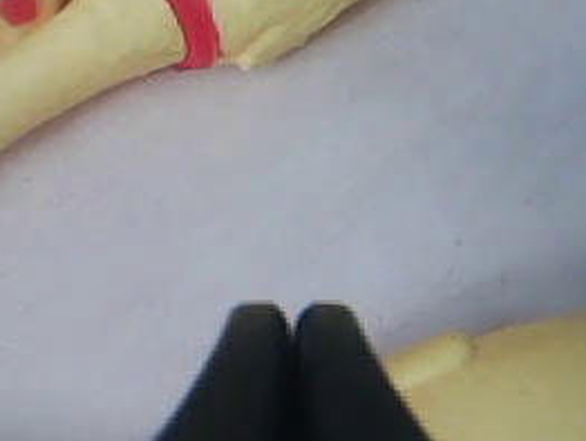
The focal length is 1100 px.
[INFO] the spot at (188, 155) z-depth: 0.361 m
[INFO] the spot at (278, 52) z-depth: 0.345 m
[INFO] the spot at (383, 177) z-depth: 0.367 m
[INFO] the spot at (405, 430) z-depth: 0.092 m
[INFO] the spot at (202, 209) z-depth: 0.356 m
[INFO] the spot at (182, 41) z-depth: 0.327 m
